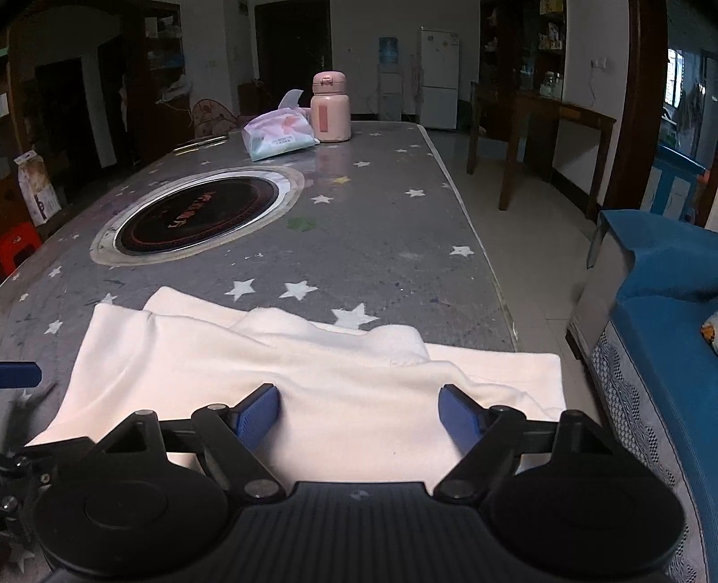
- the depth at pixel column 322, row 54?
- It's 351.8cm away.
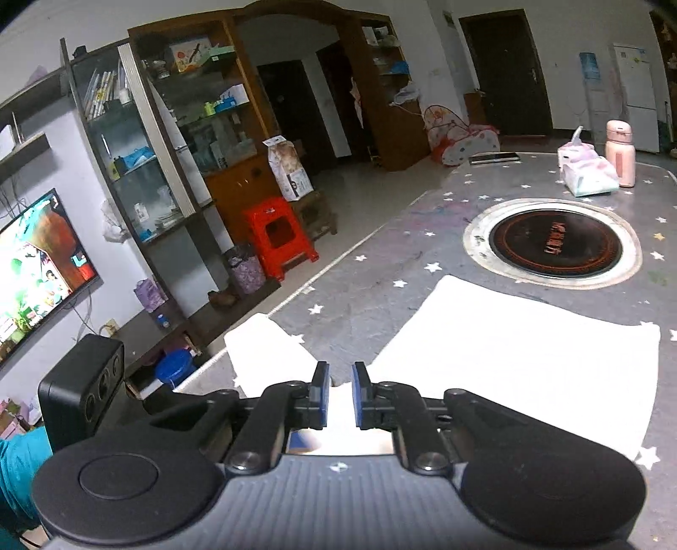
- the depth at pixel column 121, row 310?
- It's 159.3cm away.
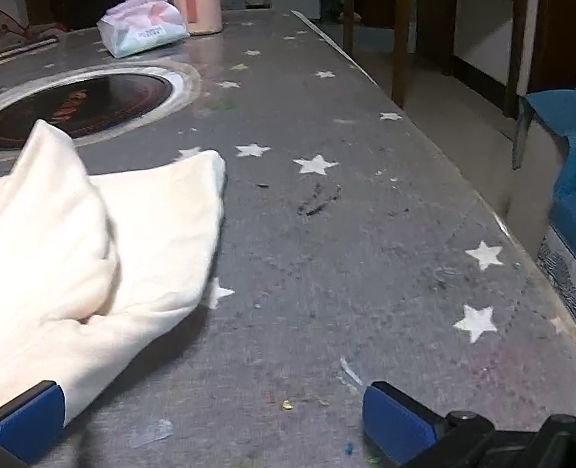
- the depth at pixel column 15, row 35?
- It's 315.4cm away.
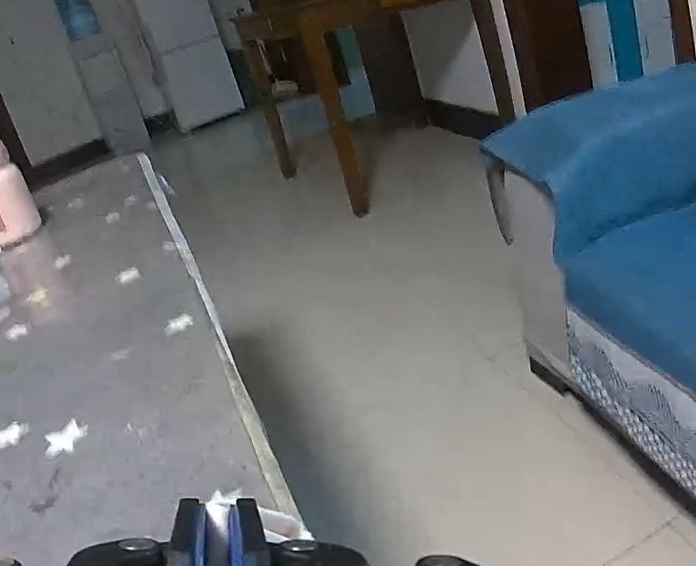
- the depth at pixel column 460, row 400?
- It's 134.6cm away.
